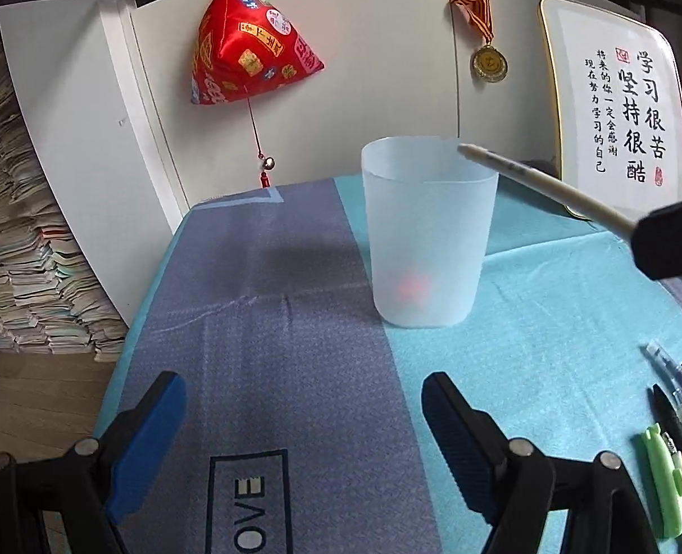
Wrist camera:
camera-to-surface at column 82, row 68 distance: 0.36 metres
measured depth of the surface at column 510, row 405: 0.16 metres
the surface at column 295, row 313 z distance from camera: 0.22 metres
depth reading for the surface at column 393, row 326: 0.21 metres
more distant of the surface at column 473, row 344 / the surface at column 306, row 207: The surface at column 306, row 207
